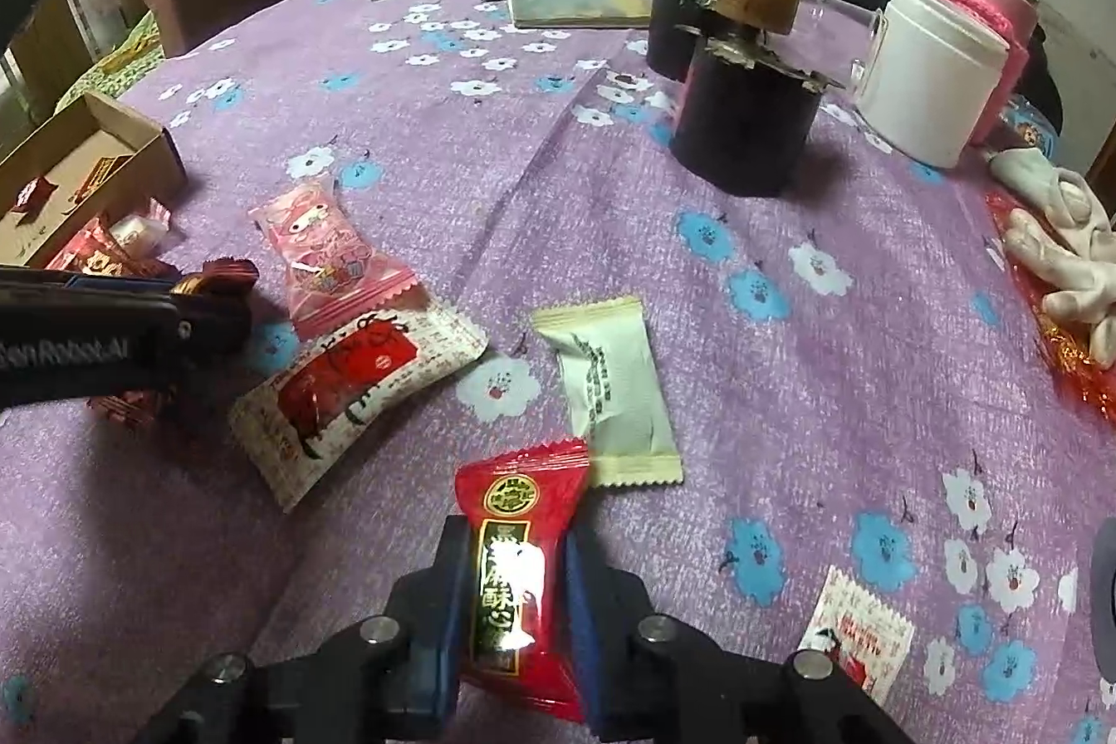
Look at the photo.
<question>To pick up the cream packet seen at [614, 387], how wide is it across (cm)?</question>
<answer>Approximately 2.6cm</answer>
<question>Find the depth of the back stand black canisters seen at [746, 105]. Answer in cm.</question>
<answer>Approximately 15.7cm</answer>
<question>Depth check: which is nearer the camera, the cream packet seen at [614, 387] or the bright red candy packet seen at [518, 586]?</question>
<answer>The bright red candy packet</answer>
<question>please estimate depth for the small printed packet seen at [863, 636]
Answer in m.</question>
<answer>Approximately 0.102m</answer>
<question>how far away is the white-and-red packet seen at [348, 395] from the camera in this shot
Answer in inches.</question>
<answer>Approximately 5.3in</answer>
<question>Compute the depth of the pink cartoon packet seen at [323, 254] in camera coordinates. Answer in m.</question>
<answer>Approximately 0.152m</answer>
